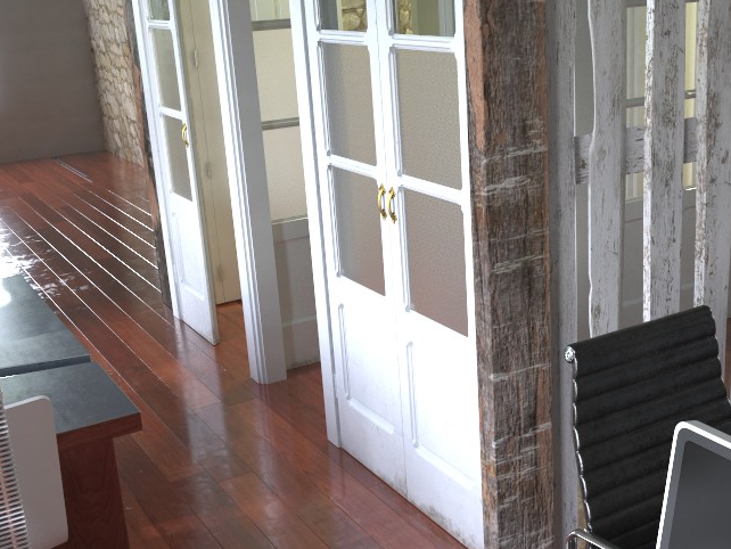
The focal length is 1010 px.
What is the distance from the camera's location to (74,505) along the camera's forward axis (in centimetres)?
332

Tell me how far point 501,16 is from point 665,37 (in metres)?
0.54

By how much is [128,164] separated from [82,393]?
25.9 ft

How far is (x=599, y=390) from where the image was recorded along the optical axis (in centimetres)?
214

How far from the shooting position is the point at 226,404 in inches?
178

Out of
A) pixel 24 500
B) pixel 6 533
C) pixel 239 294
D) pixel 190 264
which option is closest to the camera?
pixel 6 533

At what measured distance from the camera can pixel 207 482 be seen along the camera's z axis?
12.6 ft

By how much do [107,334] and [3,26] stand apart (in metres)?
6.53

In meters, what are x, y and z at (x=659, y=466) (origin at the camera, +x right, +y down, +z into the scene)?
(0.66, 0.43, 2.21)

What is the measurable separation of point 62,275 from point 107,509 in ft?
11.9

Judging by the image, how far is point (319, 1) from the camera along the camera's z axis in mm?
3450

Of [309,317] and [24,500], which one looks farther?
[309,317]

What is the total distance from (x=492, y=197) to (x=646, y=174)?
525 millimetres

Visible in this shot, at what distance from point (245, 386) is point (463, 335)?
1.89 meters

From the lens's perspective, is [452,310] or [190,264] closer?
[452,310]

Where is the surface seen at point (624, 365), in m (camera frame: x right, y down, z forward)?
(0.57, 0.20, 2.17)

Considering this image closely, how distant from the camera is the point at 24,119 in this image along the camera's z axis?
11166 mm

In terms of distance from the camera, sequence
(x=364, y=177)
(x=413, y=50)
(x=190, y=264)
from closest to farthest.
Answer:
1. (x=413, y=50)
2. (x=364, y=177)
3. (x=190, y=264)

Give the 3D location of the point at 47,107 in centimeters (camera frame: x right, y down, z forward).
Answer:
(-344, -181, 1124)

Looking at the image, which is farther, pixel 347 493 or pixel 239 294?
pixel 239 294

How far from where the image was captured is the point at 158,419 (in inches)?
174

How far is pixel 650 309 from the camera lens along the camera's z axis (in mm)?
2653

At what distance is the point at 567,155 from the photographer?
239 cm
